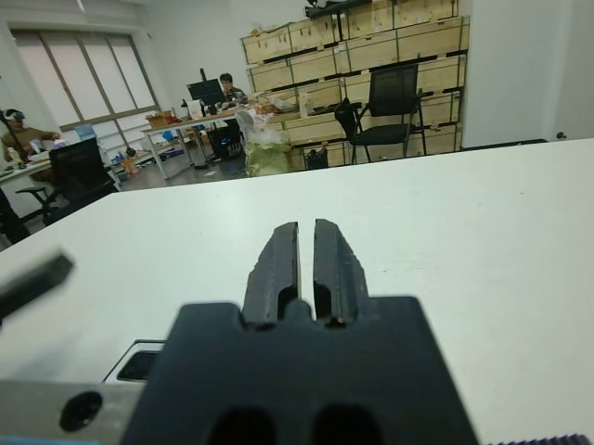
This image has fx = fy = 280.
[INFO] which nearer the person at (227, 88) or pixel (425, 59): pixel (425, 59)
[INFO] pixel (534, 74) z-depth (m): 2.08
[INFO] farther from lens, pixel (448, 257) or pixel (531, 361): pixel (448, 257)
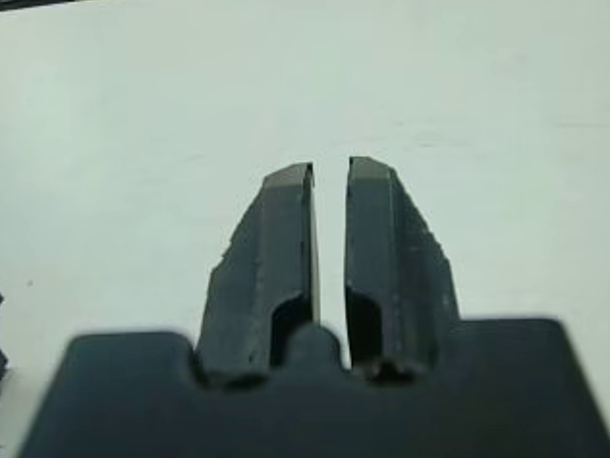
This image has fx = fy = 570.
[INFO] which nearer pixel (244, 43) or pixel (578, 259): pixel (578, 259)
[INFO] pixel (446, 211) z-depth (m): 0.24
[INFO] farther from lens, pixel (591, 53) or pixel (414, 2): pixel (414, 2)
